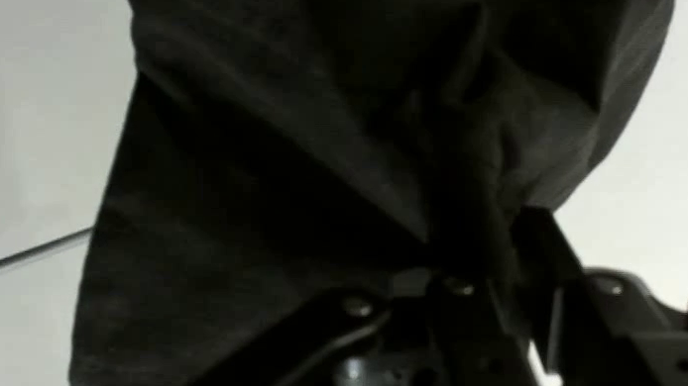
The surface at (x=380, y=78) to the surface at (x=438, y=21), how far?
That's roughly 0.019 meters.
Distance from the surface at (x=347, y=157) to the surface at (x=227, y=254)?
approx 0.041 meters
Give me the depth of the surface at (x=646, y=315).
The camera is 0.117 meters from the surface at (x=646, y=315).
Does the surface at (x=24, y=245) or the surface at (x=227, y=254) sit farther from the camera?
The surface at (x=24, y=245) sits farther back.
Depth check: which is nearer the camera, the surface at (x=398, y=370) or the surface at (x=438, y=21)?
The surface at (x=398, y=370), it seems.
